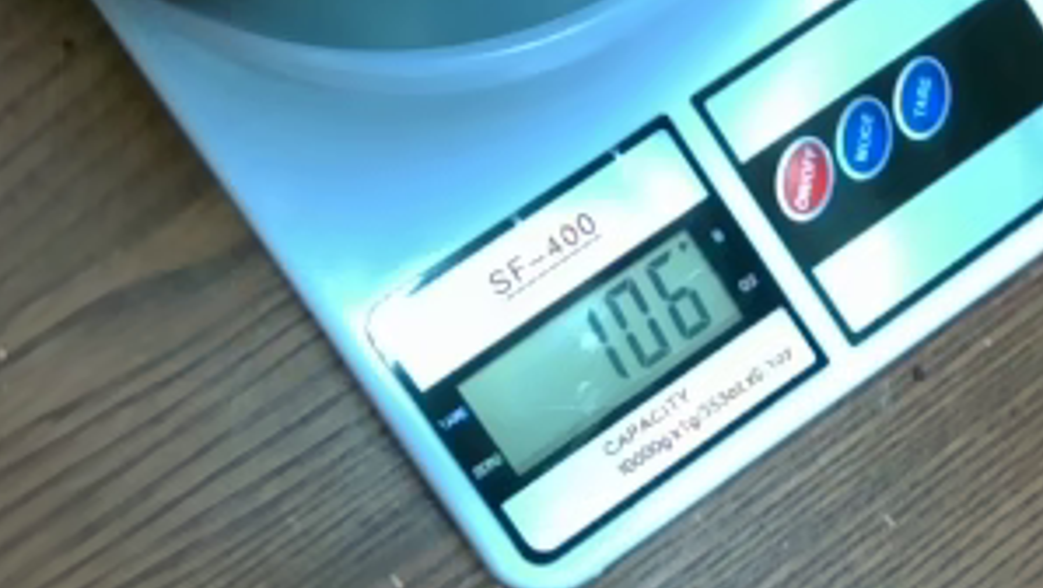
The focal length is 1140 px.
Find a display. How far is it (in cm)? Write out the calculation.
Pixel: (624, 334)
Endpoints: (486, 432), (715, 270)
Span in the image = √((715 - 486)² + (432 - 270)²) = 281 px
Actual span ≈ 5.2 cm
Depth = focal length · actual span / span in the image = 1140 · 5.2 / 281 = 21.1 cm
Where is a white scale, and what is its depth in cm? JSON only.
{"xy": [624, 222], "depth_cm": 20.9}
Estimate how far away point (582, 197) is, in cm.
20.8
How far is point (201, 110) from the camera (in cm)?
20.3
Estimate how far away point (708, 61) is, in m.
0.211
